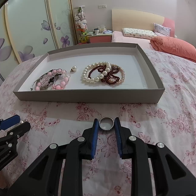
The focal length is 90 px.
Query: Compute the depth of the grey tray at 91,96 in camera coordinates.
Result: 0.137 metres.
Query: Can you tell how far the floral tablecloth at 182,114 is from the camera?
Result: 0.111 metres.
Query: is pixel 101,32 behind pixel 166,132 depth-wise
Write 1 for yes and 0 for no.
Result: 1
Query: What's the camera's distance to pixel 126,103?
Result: 0.142 metres.
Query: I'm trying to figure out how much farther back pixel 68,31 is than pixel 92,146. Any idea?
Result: 1.441 metres.
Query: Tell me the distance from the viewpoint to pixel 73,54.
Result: 0.285 metres.
